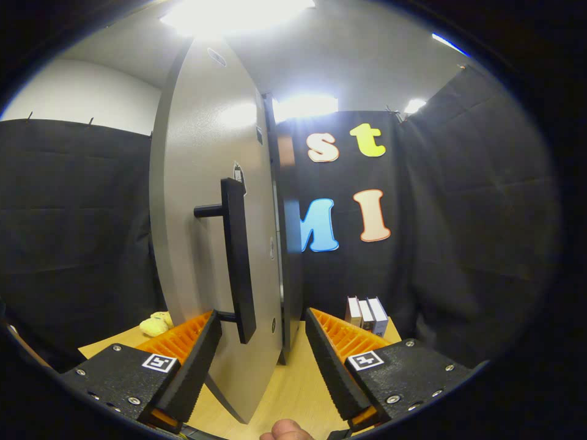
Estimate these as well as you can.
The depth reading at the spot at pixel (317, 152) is 1.088 m.
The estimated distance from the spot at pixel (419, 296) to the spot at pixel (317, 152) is 1.065 m.
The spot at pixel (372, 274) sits 0.970 m from the camera.
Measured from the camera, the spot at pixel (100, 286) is 0.657 m away.
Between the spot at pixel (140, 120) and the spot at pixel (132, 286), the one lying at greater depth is the spot at pixel (140, 120).
